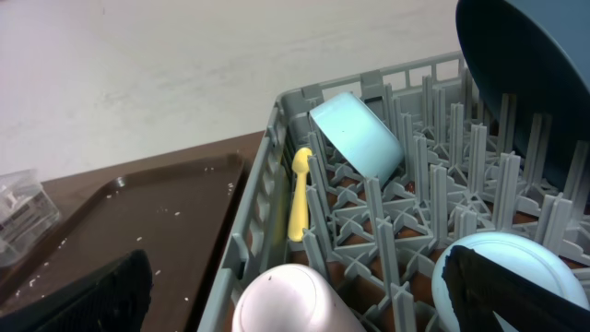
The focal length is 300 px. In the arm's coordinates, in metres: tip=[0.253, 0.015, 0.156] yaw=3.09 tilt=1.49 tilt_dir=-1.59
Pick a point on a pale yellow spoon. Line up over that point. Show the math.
Pale yellow spoon: pixel (300, 217)
Where the gripper would land: below the image
Offset right in the image ≈ -0.031 m
Offset up in the image ≈ 0.193 m
Image right, in the arm's axes = (cos(yaw), sin(yaw)) = (cos(3.09), sin(3.09)) = (-0.999, 0.052)
Image up, in the arm's axes = (-sin(yaw), cos(yaw)) = (-0.052, -0.999)
Move = offset right · image right + offset up · image up = -0.031 · (-0.999, 0.052) + 0.193 · (-0.052, -0.999) = (0.021, -0.194) m
Target = tip + move = (0.253, 0.015) + (0.021, -0.194) = (0.274, -0.179) m
Length of the move = √(0.021² + (-0.194)²) = 0.195 m
Lined up before the move (within 0.02 m)? 0.195 ≥ 0.02, so no
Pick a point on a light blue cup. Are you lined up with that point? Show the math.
Light blue cup: pixel (353, 128)
Where the gripper would land: below the image
Offset right in the image ≈ 0.047 m
Offset up in the image ≈ 0.216 m
Image right, in the arm's axes = (cos(yaw), sin(yaw)) = (cos(3.09), sin(3.09)) = (-0.999, 0.052)
Image up, in the arm's axes = (-sin(yaw), cos(yaw)) = (-0.052, -0.999)
Move = offset right · image right + offset up · image up = 0.047 · (-0.999, 0.052) + 0.216 · (-0.052, -0.999) = (-0.058, -0.213) m
Target = tip + move = (0.253, 0.015) + (-0.058, -0.213) = (0.195, -0.198) m
Length of the move = √((-0.058)² + (-0.213)²) = 0.221 m
Lined up (within 0.02 m)? 0.221 ≥ 0.02, so no
